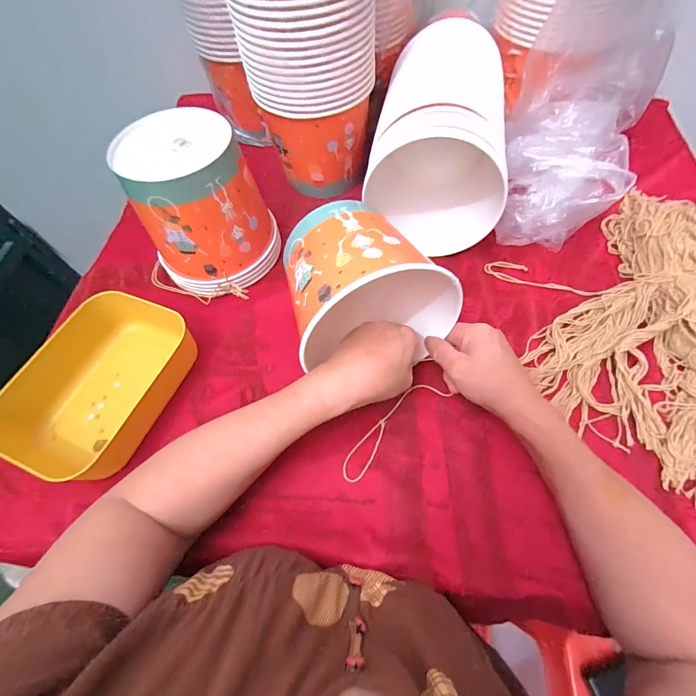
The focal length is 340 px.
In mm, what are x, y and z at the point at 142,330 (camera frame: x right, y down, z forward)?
(-259, -22, 425)

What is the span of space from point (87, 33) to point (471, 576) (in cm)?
83.4

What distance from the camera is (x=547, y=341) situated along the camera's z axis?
0.399 meters

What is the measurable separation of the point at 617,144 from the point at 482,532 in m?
0.451

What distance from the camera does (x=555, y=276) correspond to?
45.0cm

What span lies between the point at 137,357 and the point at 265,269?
7.76 inches

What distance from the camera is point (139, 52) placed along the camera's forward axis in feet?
1.855

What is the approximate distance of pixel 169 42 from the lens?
0.608 metres

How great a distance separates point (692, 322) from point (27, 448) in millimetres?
730

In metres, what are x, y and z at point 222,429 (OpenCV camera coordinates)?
(-0.108, 0.070, 0.290)

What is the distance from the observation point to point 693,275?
38.9cm

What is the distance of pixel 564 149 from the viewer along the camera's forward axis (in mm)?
410

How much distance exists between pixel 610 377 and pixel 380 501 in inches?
11.35

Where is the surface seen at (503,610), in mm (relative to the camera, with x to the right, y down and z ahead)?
(134, 226, 291)

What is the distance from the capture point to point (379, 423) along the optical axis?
0.362 m

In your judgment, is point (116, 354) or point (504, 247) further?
point (504, 247)

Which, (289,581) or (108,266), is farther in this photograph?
(108,266)

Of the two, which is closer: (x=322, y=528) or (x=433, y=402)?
(x=322, y=528)

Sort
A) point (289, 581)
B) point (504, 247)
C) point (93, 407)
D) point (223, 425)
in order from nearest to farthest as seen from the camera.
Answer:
1. point (289, 581)
2. point (223, 425)
3. point (93, 407)
4. point (504, 247)

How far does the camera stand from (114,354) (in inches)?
16.18

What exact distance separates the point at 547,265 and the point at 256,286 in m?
0.397

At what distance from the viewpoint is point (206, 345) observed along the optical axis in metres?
0.413

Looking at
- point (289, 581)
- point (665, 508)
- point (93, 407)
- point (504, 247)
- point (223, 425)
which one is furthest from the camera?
point (504, 247)
